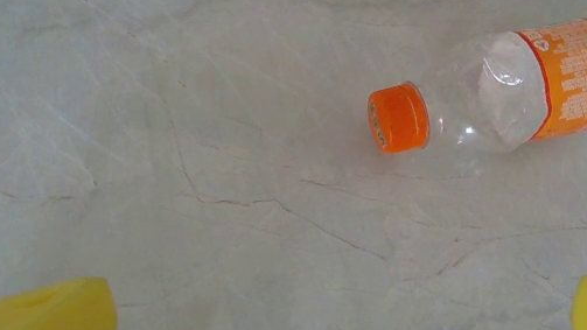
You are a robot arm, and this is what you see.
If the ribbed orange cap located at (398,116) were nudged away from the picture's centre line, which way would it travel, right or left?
right
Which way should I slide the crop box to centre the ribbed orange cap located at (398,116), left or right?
right
